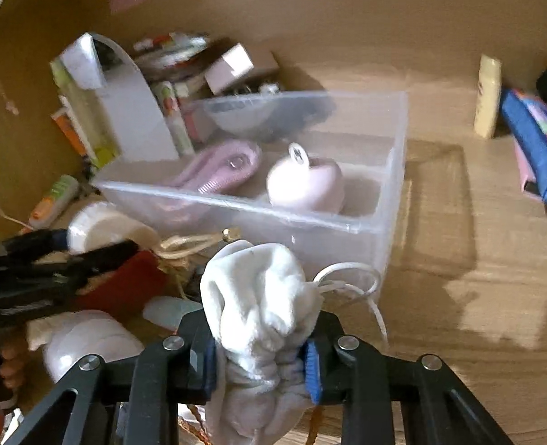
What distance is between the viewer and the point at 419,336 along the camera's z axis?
0.143m

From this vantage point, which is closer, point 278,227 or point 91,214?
point 278,227

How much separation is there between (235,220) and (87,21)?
555 mm

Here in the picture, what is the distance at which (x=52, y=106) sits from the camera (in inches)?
13.41

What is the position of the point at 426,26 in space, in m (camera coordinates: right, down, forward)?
(0.189, -0.234, 0.236)

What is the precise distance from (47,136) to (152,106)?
0.233 m

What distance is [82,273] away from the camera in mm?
141

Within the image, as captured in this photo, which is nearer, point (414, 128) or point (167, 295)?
point (167, 295)

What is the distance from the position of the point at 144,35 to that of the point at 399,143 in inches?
17.77

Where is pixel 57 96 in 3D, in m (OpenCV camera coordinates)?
(-0.380, -0.226, 0.347)

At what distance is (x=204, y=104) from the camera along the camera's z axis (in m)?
0.306

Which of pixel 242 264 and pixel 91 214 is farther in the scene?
pixel 91 214

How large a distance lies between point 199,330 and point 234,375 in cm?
2.0

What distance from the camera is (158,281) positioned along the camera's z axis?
186mm

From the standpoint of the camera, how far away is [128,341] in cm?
11.7

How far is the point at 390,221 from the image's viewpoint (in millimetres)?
113

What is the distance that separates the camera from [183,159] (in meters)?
0.338

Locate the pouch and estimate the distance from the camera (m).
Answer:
(262, 297), 0.093 m
